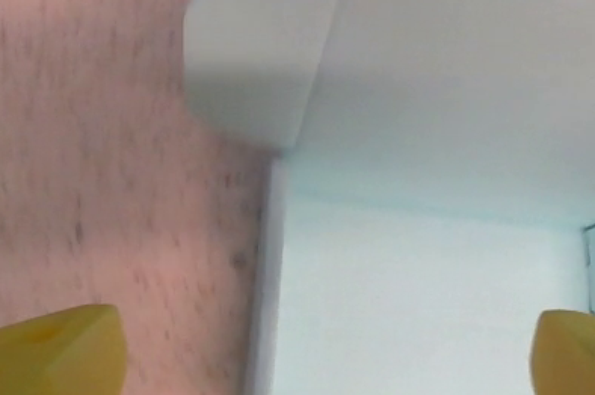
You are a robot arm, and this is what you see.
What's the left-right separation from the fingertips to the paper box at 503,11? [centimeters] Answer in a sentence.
For the fingers to line up with the paper box at 503,11, the hand should shift 4.2 centimeters to the right.

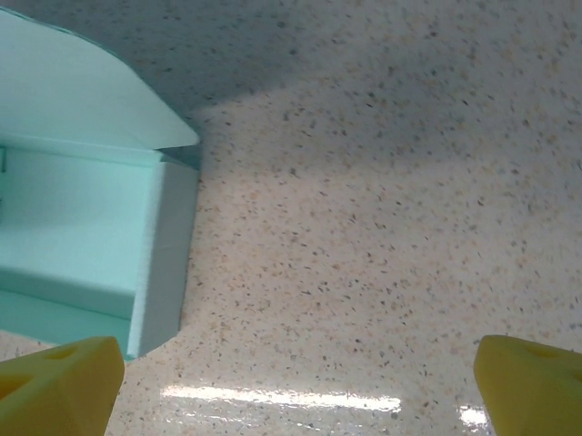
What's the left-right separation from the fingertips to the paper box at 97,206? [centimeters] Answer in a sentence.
For the fingers to line up with the paper box at 97,206, the hand should shift 12.8 centimeters to the left.

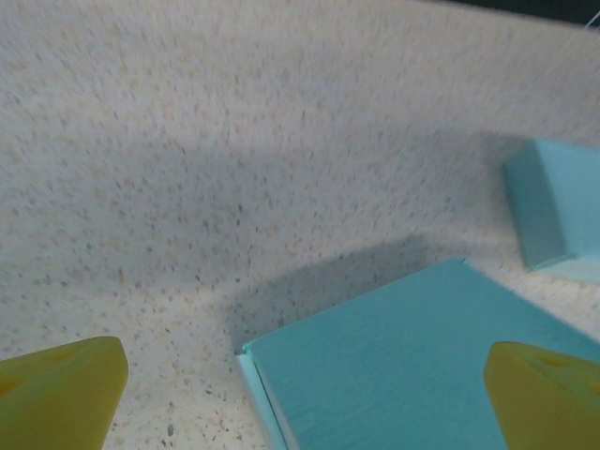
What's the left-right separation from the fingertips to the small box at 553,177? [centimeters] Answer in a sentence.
For the fingers to line up with the small box at 553,177, the hand should shift 19.1 centimeters to the right.

